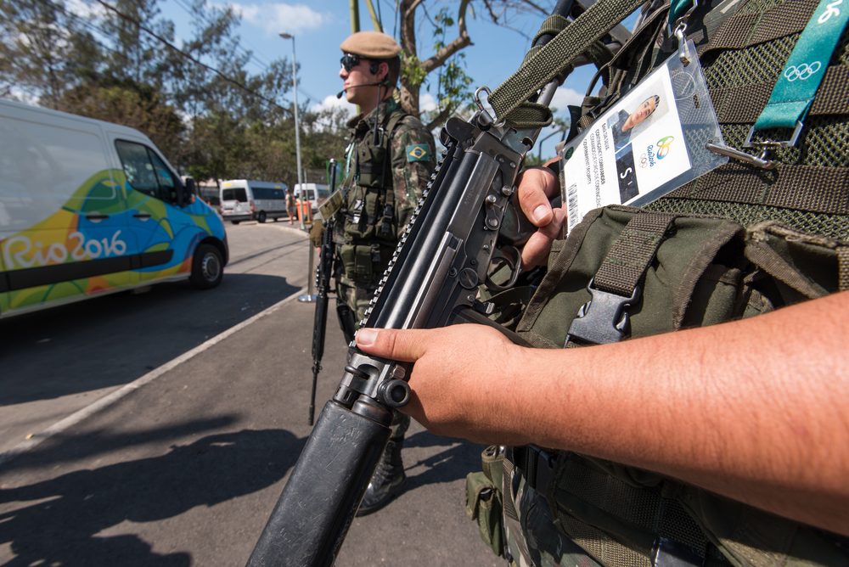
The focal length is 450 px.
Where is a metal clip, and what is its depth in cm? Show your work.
Location: (742, 154)
Edges: (705, 145), (774, 163)
Size in the image = sqrt((774 - 705)^2 + (163 - 145)^2) = 71 px
Real size: about 5.6 cm
Distance = focal length * real size / size in the image = 450 * 5.6 / 71 = 35.5 cm
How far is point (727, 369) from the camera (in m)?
0.257
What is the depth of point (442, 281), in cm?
52.1
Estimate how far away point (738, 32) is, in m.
0.370
